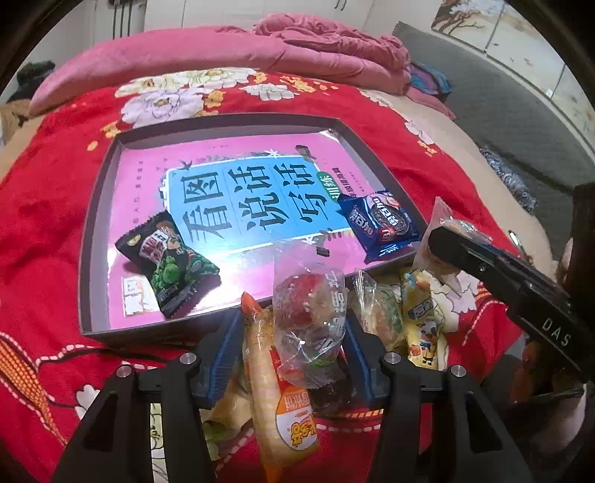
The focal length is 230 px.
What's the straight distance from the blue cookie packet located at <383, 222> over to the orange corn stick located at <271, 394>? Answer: Approximately 16.9 cm
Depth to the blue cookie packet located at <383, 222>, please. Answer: Approximately 19.8 cm
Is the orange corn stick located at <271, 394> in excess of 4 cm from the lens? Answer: Yes
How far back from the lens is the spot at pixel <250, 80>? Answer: Approximately 36.3 cm
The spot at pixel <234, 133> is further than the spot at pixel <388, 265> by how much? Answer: Approximately 8.0 cm
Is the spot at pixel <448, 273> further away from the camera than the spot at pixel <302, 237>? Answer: No
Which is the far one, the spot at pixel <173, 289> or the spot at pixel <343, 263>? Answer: The spot at pixel <343, 263>
